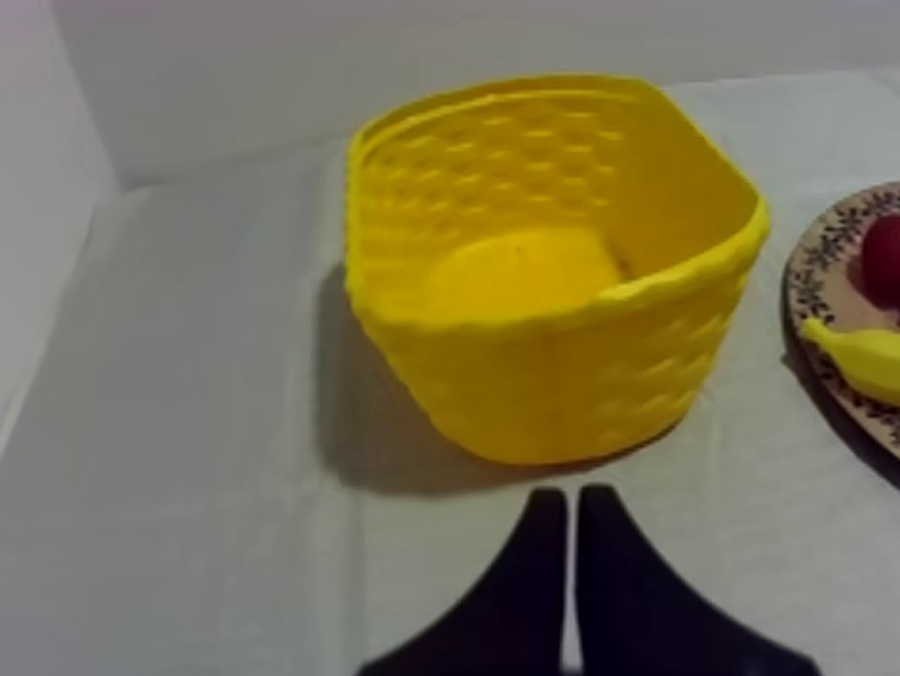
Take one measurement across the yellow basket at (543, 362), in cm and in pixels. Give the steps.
Real size ≈ 17.6 cm
Edge pixels: (345, 271), (750, 271)
Size in pixels = 750 − 345 = 405 px
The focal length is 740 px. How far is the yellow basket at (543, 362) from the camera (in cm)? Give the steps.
Depth = focal length × real size ÷ size in pixels = 740 × 17.6 ÷ 405 = 32.2 cm
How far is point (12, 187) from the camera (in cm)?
46.8
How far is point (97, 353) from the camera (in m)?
0.472
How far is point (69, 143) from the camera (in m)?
0.571
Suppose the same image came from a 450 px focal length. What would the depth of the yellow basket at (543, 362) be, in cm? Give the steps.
Depth = focal length × real size ÷ size in pixels = 450 × 17.6 ÷ 405 = 19.6 cm
